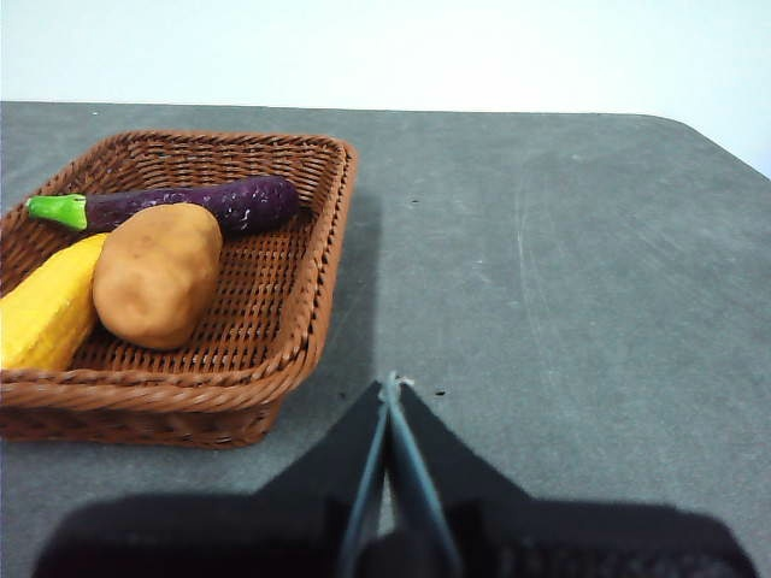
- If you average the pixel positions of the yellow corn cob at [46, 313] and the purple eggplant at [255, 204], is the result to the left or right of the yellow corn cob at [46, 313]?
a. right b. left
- a
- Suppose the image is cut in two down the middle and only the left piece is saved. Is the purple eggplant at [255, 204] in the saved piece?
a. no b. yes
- b
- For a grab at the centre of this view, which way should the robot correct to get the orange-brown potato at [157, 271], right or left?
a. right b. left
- b
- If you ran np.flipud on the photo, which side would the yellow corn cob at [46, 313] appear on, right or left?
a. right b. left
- b
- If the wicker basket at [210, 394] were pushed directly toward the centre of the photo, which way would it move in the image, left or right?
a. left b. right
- b
